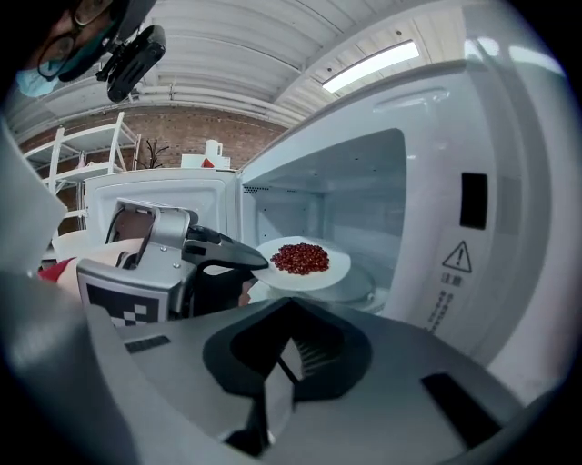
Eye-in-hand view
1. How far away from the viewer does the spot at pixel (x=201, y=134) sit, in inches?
62.2 in
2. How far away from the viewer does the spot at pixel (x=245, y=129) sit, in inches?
74.7 in
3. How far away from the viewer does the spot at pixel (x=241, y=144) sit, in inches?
75.8 in
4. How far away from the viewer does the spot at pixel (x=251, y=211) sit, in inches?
11.4 in
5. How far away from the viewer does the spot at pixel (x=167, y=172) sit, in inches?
7.3 in
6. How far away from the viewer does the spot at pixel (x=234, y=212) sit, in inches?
10.7 in
